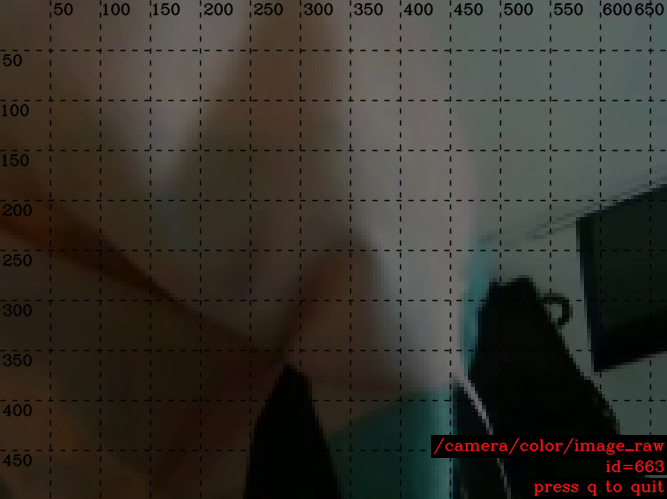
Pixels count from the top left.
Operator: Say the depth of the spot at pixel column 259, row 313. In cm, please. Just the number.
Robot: 7.2
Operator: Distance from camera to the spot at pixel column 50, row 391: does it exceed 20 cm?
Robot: nope
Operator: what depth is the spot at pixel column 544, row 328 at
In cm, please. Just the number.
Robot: 103.6
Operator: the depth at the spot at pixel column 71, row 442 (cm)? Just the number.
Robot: 9.4
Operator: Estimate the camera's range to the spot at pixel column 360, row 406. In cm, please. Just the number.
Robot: 6.6
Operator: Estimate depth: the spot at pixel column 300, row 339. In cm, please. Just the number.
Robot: 6.9
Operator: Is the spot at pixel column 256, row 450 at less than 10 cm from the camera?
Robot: yep
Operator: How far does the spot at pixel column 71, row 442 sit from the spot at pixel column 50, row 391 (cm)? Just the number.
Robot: 1.0
